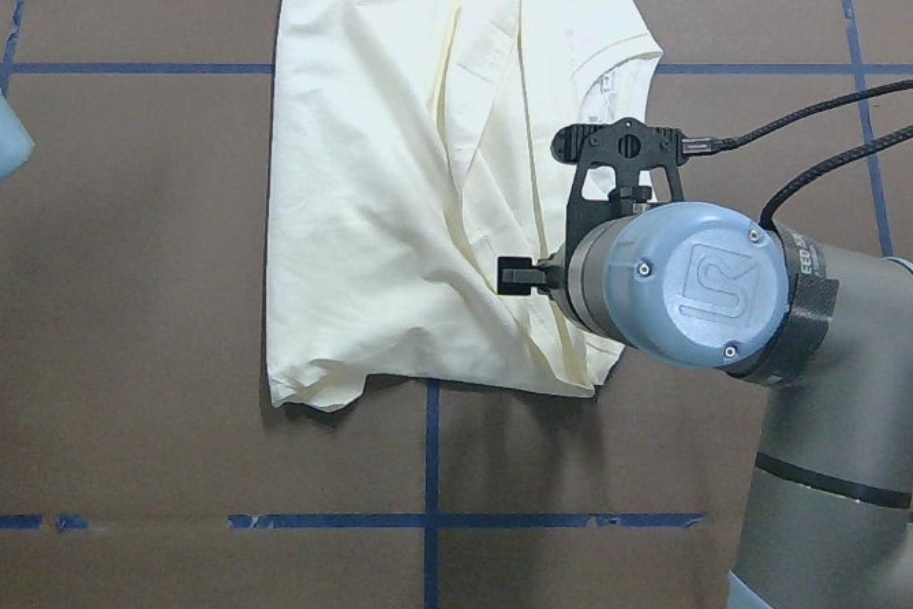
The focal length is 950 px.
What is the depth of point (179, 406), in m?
0.789
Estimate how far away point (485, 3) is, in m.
0.887
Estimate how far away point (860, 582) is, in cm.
44.7
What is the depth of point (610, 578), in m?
0.743
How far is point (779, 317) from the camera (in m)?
0.435
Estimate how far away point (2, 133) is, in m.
0.560
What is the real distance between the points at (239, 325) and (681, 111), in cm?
44.3
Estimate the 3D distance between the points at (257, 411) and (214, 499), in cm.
7.4
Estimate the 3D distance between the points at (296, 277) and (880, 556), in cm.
49.9
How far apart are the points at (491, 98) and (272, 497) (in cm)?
38.7
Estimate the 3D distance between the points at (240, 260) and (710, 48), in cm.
47.6
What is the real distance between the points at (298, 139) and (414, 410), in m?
0.259
